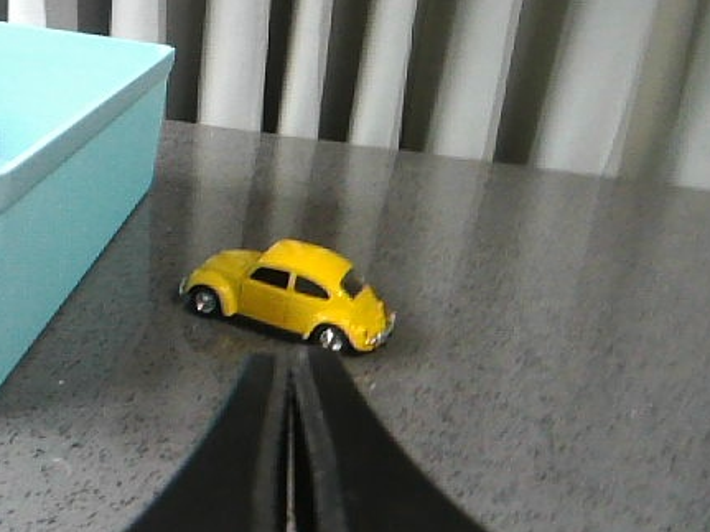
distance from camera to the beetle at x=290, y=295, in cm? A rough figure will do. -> Close to 41 cm.
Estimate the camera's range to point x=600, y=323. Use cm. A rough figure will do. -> Depth: 49 cm.
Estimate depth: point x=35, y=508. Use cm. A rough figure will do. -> It's roughly 28 cm from the lens.
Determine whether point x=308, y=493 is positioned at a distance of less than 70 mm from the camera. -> nope
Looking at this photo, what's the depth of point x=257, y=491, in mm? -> Approximately 79 mm.
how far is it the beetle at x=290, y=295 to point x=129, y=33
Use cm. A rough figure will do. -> Around 44 cm.
